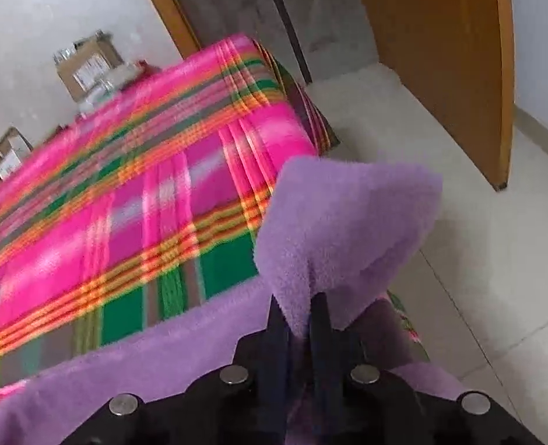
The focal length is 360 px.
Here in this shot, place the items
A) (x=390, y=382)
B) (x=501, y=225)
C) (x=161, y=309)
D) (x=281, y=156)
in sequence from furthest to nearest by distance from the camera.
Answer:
1. (x=501, y=225)
2. (x=281, y=156)
3. (x=161, y=309)
4. (x=390, y=382)

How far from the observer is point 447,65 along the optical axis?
36.88 inches

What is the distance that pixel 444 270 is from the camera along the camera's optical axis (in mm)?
868

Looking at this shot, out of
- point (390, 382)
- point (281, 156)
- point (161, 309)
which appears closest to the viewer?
point (390, 382)

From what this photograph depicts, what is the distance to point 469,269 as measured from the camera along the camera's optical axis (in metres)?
0.838

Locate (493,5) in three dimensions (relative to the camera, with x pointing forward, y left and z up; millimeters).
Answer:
(563, -470, 470)

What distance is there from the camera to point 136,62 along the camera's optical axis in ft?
3.336

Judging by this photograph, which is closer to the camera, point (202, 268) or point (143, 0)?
point (202, 268)

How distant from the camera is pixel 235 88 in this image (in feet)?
1.136

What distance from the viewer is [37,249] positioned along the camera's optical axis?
30.3cm

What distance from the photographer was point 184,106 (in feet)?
1.200

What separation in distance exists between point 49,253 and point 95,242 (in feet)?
0.229

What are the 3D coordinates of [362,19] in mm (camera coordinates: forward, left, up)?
(1499, -419, 982)

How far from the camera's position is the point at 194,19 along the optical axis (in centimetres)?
132.0

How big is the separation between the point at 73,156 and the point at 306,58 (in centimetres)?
144.5

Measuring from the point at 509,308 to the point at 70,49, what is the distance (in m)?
1.583

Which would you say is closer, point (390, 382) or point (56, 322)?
point (390, 382)

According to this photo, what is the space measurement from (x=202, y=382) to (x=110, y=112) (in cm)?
49.6

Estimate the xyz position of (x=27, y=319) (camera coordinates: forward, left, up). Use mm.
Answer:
(241, 208, -82)

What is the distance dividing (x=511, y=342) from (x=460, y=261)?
26.6 centimetres

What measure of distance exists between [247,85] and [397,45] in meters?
1.245

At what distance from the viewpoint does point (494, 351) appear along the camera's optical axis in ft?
2.237

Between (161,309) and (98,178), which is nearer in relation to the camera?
(161,309)
